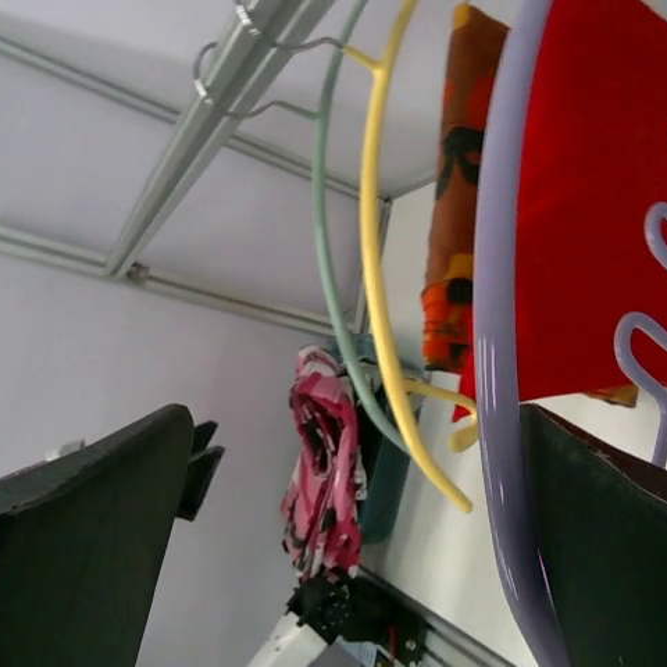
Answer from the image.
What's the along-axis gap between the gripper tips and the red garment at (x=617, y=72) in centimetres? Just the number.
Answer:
27.8
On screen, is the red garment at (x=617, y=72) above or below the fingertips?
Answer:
above
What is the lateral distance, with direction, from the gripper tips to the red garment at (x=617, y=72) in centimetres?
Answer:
16.9 to the right
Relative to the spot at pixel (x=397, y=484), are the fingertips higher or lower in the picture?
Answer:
higher
